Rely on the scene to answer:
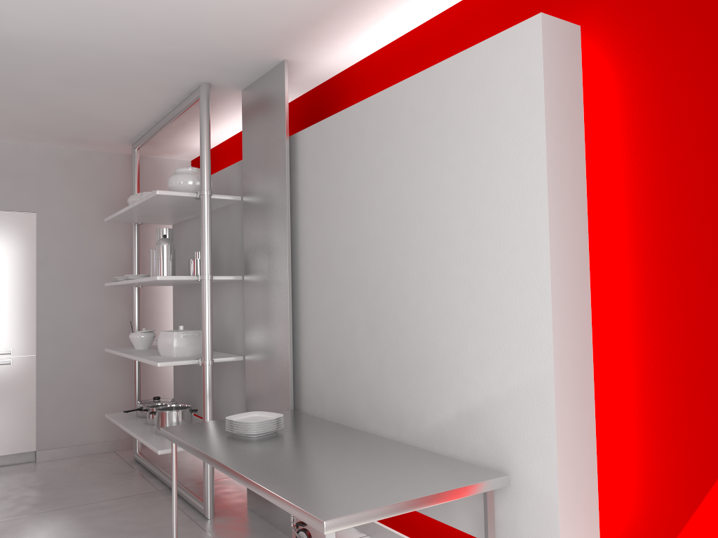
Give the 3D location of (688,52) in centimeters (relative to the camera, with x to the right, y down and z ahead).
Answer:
(102, -67, 193)

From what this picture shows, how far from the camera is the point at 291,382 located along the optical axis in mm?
3351

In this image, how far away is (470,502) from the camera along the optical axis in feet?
7.51

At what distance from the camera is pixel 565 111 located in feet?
6.80

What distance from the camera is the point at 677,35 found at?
1.96 m

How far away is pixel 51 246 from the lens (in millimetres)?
5172

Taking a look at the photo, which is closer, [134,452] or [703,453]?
[703,453]

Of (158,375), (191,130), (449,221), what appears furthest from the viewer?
(158,375)

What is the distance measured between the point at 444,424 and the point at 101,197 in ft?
13.6

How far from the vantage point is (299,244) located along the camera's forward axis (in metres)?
3.41

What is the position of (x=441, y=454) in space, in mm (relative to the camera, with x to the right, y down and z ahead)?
(321, 723, 2425)

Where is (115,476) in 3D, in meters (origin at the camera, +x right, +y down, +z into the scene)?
(-1.80, 1.53, 4.59)

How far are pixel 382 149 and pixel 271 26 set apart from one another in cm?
87

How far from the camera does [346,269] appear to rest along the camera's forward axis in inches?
118

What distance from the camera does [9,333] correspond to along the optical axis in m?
4.97

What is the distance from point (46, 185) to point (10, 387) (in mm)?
1665

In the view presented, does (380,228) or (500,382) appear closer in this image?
(500,382)

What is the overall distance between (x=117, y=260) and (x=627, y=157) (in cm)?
453

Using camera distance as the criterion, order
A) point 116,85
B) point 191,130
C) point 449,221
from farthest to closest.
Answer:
point 191,130 → point 116,85 → point 449,221

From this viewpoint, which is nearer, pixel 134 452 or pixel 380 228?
pixel 380 228

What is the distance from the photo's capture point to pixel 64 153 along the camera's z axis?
526 cm

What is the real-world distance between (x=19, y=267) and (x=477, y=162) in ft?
13.9

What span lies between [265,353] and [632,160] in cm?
228
